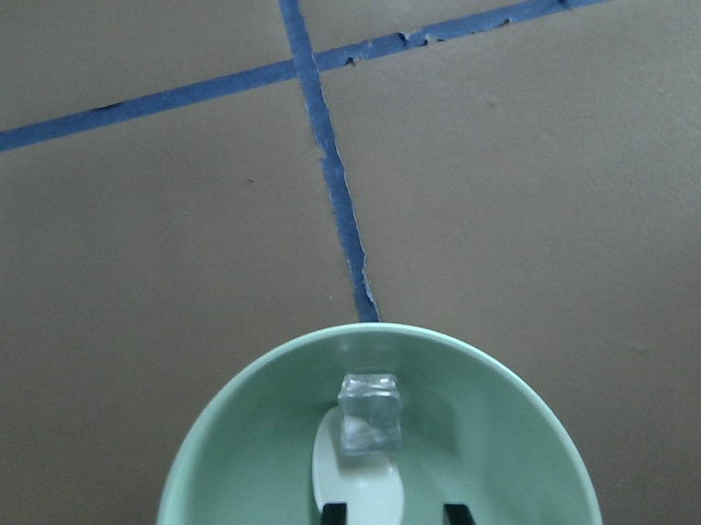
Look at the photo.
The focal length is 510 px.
The distance between the camera and the spot at (66, 266) comes out to 23 cm.
The spot at (389, 387) has a depth from the camera of 19 cm.
The distance from the camera to the spot at (154, 478) is 21 cm.
Depth comparison of the spot at (126, 486) and the spot at (30, 77): the farther is the spot at (30, 77).
The range from the camera to the spot at (592, 191) is 23 cm.
The segment joining the spot at (154, 478) and the spot at (61, 141) has a length of 16 cm.
The spot at (61, 141) appears at a camera distance of 24 cm.
